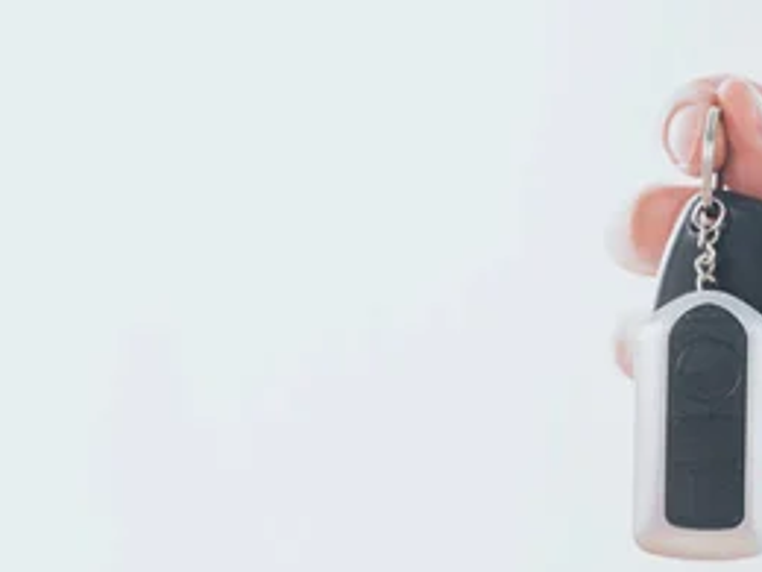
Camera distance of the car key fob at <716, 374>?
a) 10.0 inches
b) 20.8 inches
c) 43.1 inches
c
